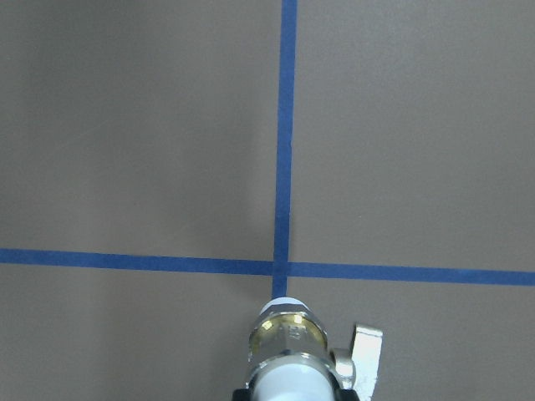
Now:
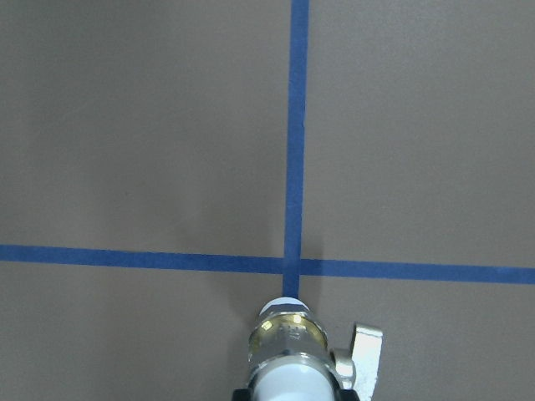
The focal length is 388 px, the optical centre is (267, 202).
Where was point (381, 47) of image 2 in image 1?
[358, 79]
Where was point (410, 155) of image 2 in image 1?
[383, 172]
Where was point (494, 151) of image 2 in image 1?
[455, 169]
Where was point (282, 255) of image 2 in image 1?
[271, 259]
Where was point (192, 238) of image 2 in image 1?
[193, 244]
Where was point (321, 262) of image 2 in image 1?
[306, 265]
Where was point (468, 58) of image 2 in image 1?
[432, 90]
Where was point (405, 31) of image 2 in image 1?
[378, 66]
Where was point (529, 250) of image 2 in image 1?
[486, 254]
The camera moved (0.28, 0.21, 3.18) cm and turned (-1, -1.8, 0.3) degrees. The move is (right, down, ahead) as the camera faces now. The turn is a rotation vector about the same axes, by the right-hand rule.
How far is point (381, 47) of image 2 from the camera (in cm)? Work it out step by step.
In image 1: (358, 79)
Lens distortion: small
Corrected for the turn = (358, 79) rotated by (1, 1.8, -0.3) degrees = (371, 70)
Parallax in y = 70 - 47 = 23 px
Pixels from centre = 70 - 202 = -132 px
Depth = (focal length * move down - pixels from centre * move ahead) / parallax = (388 * 0.21 - (-132) * 3.18) / 23 = (81.48 - (-419.76)) / 23 = 501.24 / 23 = 21.8 cm
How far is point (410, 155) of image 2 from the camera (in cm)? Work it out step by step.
In image 1: (383, 172)
Lens distortion: small
Corrected for the turn = (383, 172) rotated by (1, 1.8, -0.3) degrees = (396, 164)
Parallax in x = 396 - 410 = -14 px
Pixels from centre = 396 - 267 = 129 px
Depth = (focal length * move right - pixels from centre * move ahead) / parallax = (388 * 0.28 - 129 * 3.18) / (-14) = (108.64 - 410.22) / (-14) = -301.58 / (-14) = 21.5 cm
